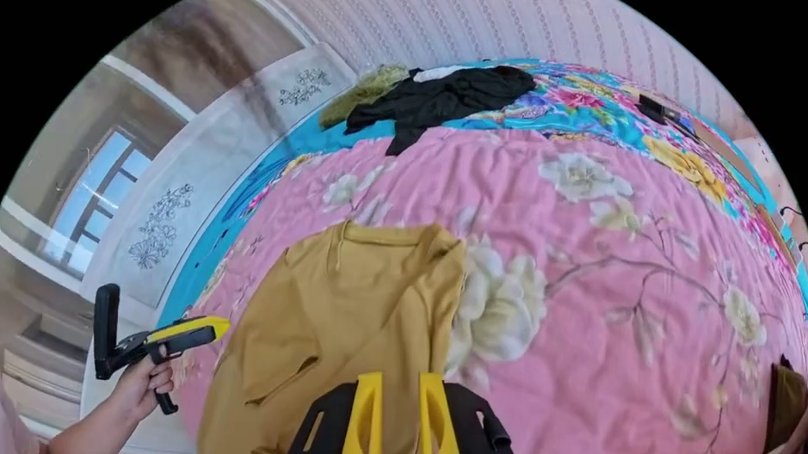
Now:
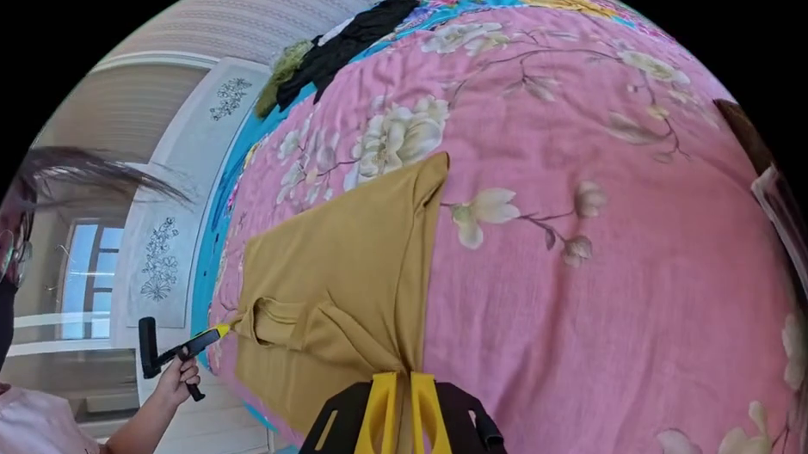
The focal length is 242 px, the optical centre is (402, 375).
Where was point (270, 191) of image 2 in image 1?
[298, 236]
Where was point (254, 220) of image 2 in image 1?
[269, 258]
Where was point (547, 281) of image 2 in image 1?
out of view
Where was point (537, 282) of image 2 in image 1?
out of view
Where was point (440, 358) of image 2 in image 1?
out of view
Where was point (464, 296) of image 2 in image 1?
out of view
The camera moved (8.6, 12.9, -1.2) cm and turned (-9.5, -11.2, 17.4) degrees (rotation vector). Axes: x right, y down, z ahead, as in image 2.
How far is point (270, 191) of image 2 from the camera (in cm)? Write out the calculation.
Match in image 1: (298, 236)
Lens distortion: too large to triangulate
Depth ≈ 36.3 cm
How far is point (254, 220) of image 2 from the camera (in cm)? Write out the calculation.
Match in image 1: (269, 258)
Lens distortion: too large to triangulate
Depth ≈ 39.9 cm
